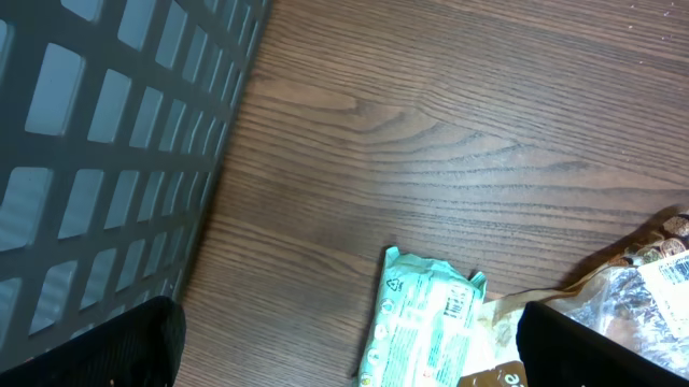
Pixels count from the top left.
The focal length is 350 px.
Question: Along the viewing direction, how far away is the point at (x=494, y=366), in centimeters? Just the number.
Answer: 26

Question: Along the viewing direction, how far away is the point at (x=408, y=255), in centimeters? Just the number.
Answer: 28

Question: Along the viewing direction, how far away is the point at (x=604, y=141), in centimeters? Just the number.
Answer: 27

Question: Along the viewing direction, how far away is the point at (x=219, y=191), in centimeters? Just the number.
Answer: 29

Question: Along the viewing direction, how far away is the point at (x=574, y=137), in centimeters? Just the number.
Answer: 27

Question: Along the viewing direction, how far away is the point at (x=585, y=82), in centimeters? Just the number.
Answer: 27

